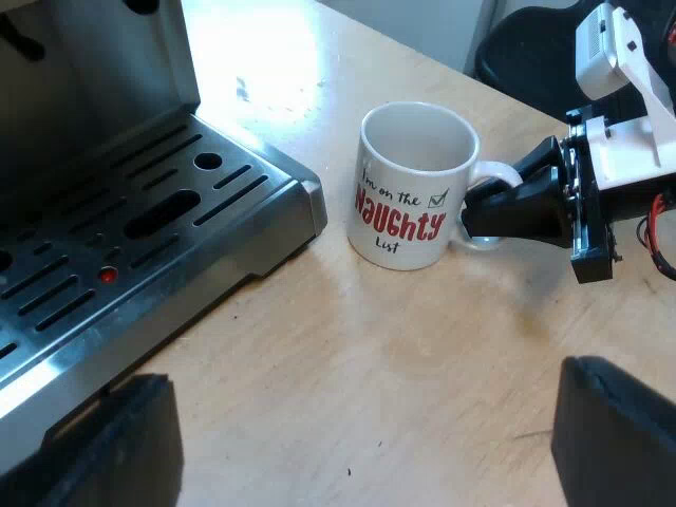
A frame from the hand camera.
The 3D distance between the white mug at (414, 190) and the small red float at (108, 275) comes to 0.190 m.
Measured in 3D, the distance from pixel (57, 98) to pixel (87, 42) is 0.038 m.
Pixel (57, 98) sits 0.386 m from the camera.
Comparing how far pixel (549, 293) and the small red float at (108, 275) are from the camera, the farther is pixel (549, 293).
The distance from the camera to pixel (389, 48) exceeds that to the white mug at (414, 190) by 0.287 m.
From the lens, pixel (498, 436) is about 0.390 m away.
